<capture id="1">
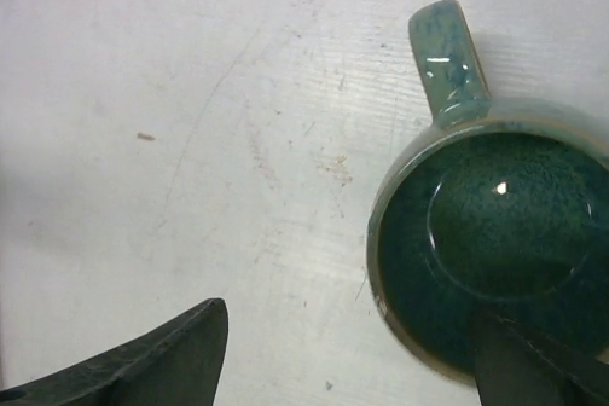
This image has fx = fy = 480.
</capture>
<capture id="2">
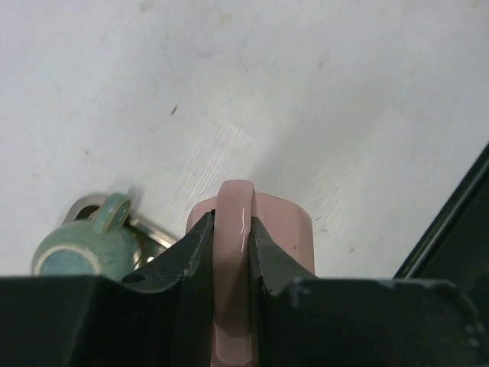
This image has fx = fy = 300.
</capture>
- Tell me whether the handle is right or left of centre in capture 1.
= right
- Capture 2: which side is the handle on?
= left
